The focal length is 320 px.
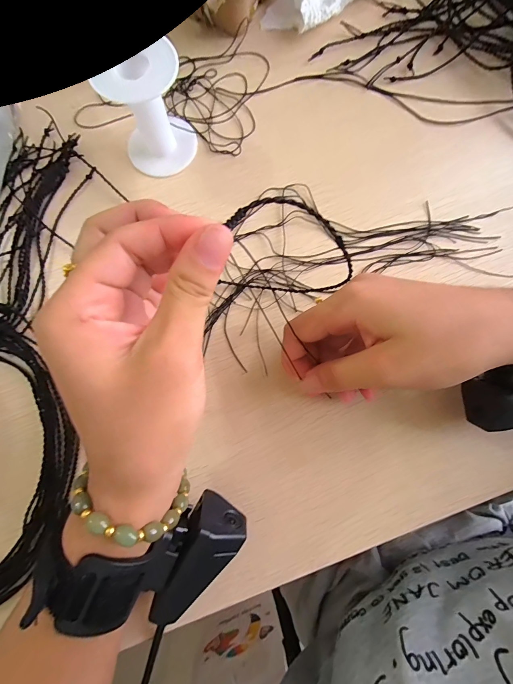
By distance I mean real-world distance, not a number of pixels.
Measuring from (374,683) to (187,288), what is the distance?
245mm

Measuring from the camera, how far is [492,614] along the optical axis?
0.184 m

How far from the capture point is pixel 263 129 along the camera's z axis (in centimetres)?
27.1

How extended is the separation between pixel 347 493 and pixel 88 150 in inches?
13.13

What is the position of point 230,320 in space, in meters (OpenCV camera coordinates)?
(-0.020, -0.017, 0.240)

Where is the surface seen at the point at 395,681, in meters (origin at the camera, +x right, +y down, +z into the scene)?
(0.076, 0.187, 0.175)

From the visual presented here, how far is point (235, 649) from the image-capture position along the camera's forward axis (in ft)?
2.217

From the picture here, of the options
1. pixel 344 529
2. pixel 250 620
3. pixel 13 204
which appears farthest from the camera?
pixel 250 620

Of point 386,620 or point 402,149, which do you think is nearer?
point 386,620

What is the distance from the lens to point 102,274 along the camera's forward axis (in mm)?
123

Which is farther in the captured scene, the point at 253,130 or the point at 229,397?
the point at 253,130

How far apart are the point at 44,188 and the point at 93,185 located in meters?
0.039

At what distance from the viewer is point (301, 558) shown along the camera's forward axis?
20.8 cm

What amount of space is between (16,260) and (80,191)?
0.075 metres

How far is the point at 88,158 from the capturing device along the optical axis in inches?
10.35

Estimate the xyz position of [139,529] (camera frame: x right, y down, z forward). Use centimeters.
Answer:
(-4.9, 7.8, 13.2)

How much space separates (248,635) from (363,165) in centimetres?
91.1

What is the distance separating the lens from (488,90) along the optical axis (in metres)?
0.267

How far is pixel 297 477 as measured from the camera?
21.8 centimetres

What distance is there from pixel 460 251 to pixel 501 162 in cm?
9.1

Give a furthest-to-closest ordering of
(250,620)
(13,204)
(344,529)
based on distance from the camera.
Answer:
(250,620) → (13,204) → (344,529)

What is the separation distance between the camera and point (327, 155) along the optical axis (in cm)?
26.6
